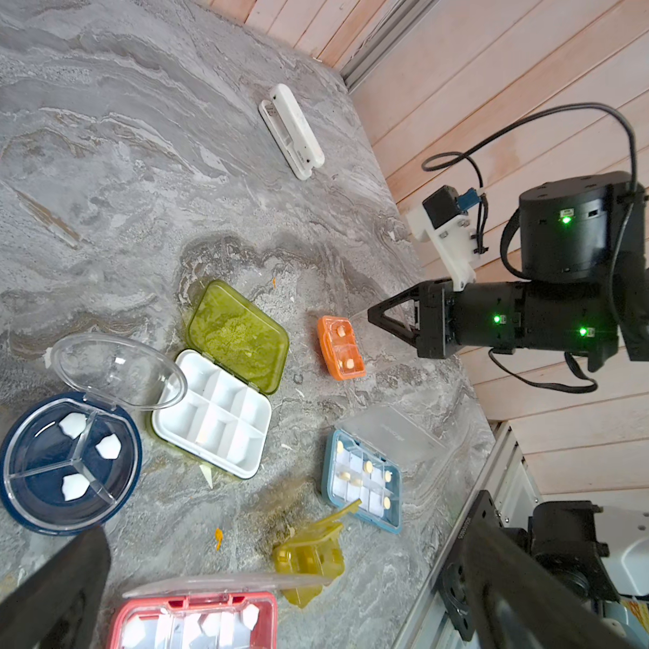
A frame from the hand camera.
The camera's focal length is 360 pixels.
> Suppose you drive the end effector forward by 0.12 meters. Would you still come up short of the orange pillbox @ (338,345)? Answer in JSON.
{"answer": true}
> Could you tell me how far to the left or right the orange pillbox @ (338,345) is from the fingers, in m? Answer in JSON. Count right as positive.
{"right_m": 0.061}
